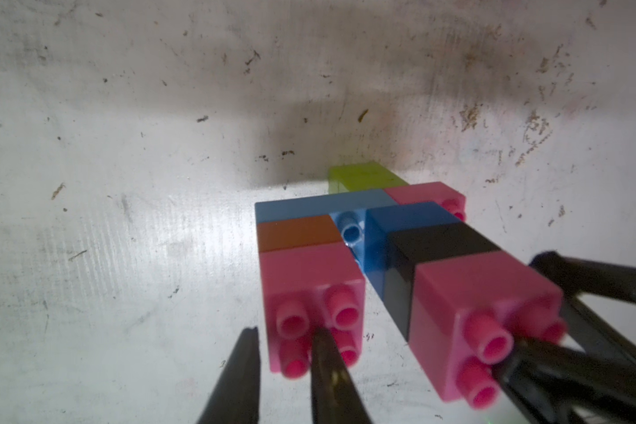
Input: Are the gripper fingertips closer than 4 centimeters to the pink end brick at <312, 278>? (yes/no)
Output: yes
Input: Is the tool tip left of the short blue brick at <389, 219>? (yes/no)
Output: yes
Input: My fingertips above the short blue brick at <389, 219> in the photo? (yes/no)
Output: No.
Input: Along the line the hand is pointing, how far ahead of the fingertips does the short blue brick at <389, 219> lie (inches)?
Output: I'd say 1.4 inches.
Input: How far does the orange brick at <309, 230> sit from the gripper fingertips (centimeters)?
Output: About 3.8 centimeters straight-line.
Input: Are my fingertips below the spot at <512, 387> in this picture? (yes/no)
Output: No.
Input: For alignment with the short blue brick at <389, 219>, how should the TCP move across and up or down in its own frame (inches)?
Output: The gripper should go 1.6 inches to the right and 0.8 inches up.
